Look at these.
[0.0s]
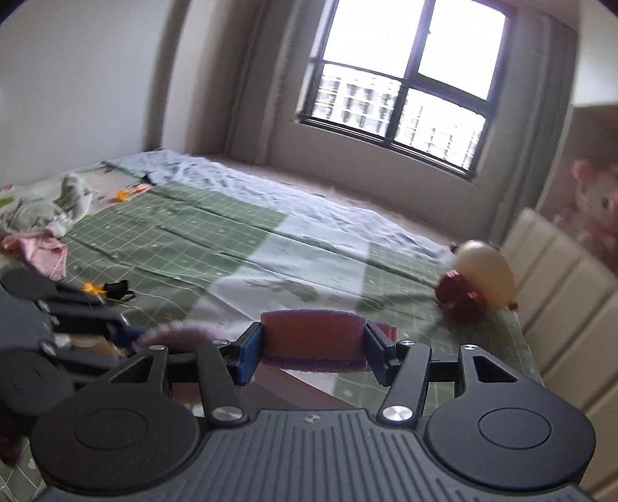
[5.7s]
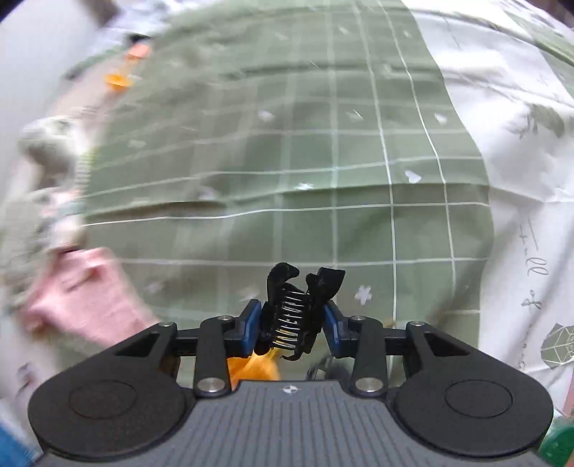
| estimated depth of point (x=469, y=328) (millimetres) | 186 |
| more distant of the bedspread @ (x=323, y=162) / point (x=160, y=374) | bedspread @ (x=323, y=162) |
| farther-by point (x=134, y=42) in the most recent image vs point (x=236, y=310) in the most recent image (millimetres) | 222 |
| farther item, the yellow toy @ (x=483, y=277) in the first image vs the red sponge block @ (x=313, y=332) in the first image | yellow toy |
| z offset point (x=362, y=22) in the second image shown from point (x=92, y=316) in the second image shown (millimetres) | 55 |
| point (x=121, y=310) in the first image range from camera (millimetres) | 434 |
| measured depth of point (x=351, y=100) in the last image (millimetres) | 267 |
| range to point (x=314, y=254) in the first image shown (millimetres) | 815 |
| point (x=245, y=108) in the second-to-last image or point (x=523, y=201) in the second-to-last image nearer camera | point (x=523, y=201) in the second-to-last image |
